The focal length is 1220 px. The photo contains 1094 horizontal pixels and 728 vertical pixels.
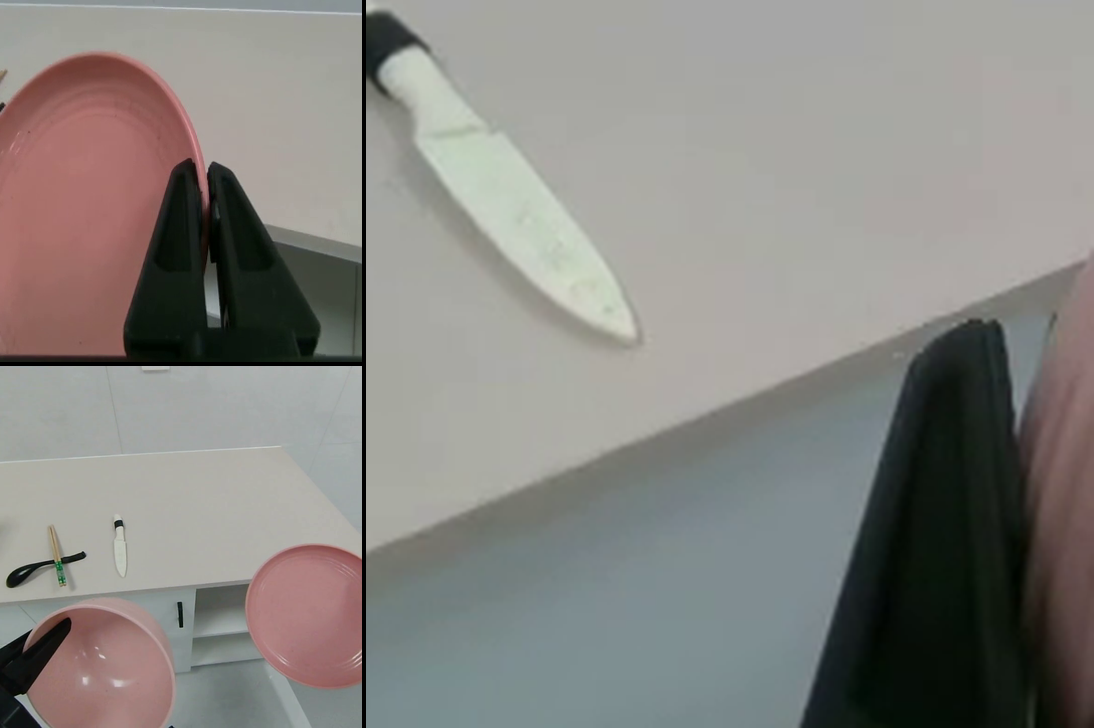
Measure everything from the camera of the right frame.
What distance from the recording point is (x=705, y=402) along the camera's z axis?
37.9cm

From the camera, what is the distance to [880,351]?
0.40 m

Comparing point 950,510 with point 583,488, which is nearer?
point 950,510

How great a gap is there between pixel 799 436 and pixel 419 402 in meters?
0.12

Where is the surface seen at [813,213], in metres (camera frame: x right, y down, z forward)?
(0.030, -0.054, 0.443)

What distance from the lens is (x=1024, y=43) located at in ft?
1.72

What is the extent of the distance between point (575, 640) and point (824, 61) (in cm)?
25.3

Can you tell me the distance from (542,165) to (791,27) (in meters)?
0.13

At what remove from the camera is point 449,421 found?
0.38 metres

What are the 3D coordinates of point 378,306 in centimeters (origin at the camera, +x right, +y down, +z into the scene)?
(-11.0, -1.8, 41.4)

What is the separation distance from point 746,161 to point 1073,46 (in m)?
0.17

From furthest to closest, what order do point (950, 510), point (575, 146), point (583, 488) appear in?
point (575, 146) → point (583, 488) → point (950, 510)

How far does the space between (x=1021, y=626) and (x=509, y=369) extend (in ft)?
1.04

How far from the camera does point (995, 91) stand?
497 millimetres

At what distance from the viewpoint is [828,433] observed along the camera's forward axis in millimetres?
436

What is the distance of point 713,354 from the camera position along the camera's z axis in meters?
0.39

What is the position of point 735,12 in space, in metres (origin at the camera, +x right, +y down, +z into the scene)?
(0.004, -0.151, 0.540)

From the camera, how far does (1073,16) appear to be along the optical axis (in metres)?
0.54

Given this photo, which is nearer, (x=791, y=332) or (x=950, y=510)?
(x=950, y=510)

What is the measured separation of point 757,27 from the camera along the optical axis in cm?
53.0

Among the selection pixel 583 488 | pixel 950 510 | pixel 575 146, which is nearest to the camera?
pixel 950 510

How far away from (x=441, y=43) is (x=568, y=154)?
93 mm
